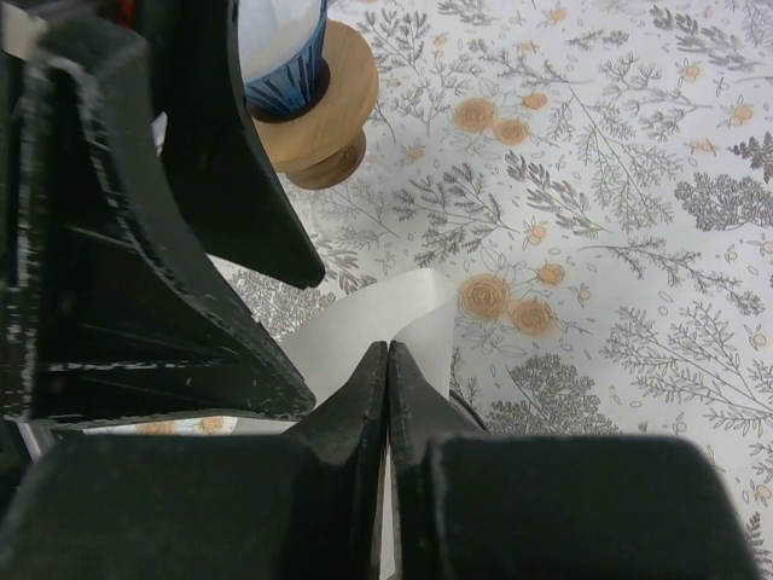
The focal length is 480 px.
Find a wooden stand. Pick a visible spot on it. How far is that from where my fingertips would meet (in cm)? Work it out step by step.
Where the fingertips would meet: at (385, 356), depth ≈ 14.9 cm
Wooden stand: at (318, 148), depth ≈ 28.7 cm
Forward = object depth − fingertip depth = 28.7 − 14.9 = 13.8 cm
Right of the fingertips ≈ -4.3 cm
Down from the fingertips ≈ -10.9 cm
Total distance = √(forward² + right² + down²) = √(13.8² + (-4.3)² + (-10.9)²) = 18.1 cm
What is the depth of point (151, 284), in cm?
11.5
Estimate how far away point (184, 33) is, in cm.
15.1
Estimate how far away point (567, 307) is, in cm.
36.2
